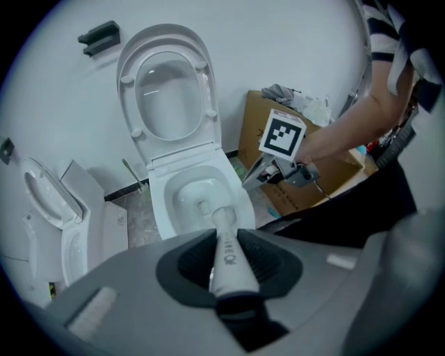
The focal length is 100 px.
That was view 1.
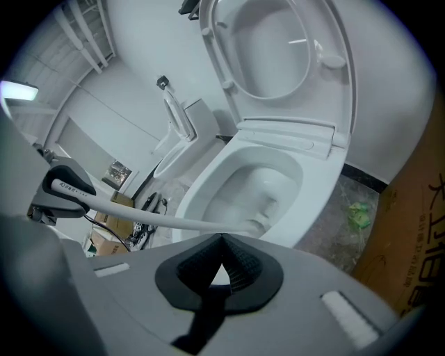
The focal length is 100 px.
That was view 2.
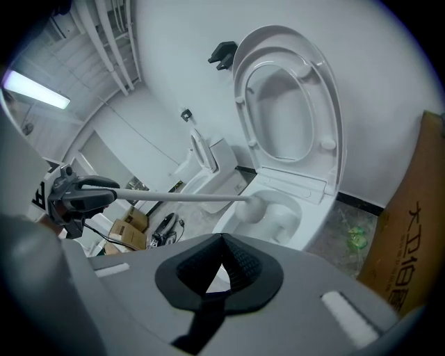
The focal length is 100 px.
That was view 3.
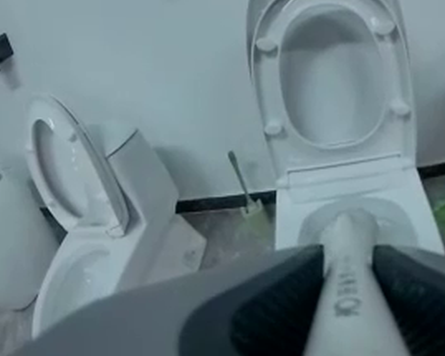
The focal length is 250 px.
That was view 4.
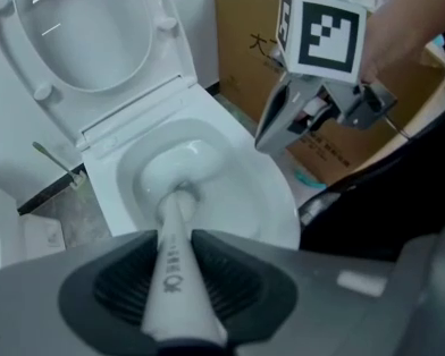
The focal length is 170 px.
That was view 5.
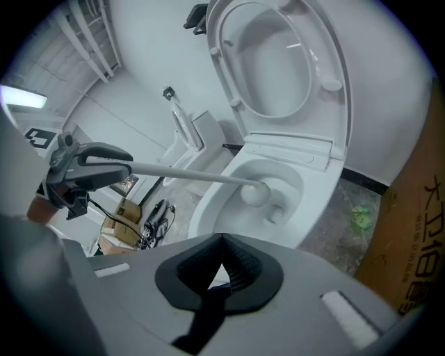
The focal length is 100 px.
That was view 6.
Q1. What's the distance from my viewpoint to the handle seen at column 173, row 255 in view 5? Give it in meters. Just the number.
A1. 0.102

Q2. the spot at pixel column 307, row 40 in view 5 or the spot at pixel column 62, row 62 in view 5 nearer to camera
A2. spot at pixel column 307, row 40 in view 5

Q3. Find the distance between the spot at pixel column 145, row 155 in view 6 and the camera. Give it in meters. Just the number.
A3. 2.069

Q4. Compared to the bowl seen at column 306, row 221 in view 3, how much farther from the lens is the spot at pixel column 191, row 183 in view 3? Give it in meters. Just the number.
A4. 0.926

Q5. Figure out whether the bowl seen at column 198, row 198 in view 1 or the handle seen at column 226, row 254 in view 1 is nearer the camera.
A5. handle

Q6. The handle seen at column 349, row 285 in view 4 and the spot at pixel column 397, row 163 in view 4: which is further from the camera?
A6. spot at pixel column 397, row 163 in view 4

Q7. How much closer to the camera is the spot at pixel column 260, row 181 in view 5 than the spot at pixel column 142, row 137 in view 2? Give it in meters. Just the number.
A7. 1.536

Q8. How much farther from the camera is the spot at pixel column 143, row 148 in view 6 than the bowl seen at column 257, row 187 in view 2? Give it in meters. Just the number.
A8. 1.531

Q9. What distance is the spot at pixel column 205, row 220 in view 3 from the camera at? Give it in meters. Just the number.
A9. 1.179

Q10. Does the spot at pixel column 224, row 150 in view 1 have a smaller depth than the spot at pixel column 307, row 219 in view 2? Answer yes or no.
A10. no

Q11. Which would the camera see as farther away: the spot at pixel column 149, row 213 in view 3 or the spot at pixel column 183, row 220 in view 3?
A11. spot at pixel column 149, row 213 in view 3

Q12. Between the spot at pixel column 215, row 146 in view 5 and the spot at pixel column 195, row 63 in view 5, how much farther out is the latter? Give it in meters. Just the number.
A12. 0.266

